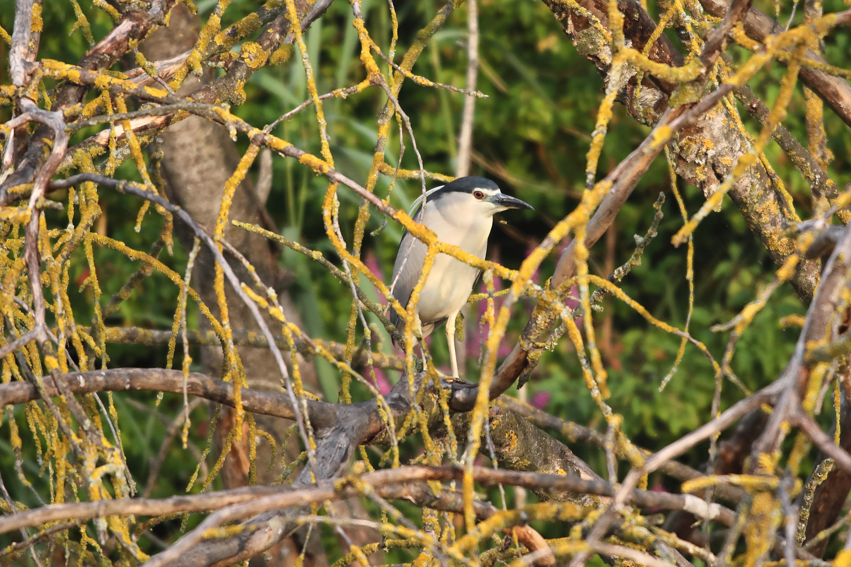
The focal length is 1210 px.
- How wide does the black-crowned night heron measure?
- approximately 0.6ft
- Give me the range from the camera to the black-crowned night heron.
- approximately 8.4ft
